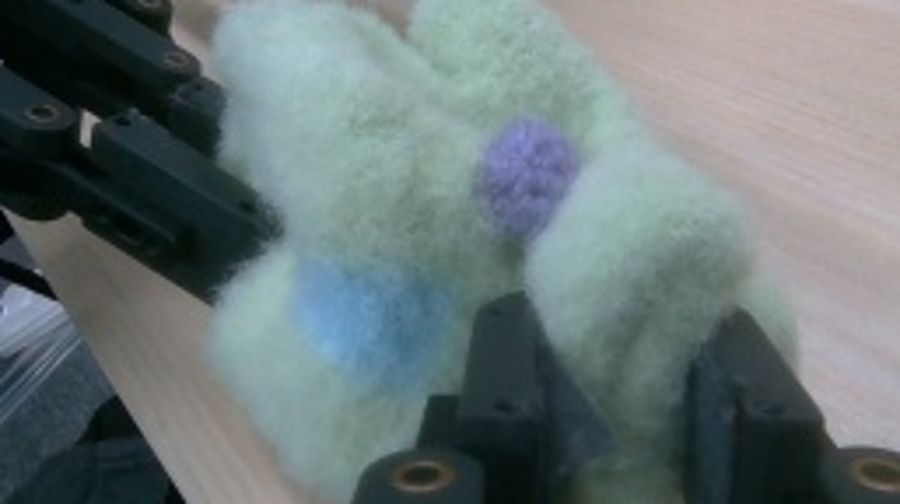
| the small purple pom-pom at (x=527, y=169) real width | 1.1 centimeters. |
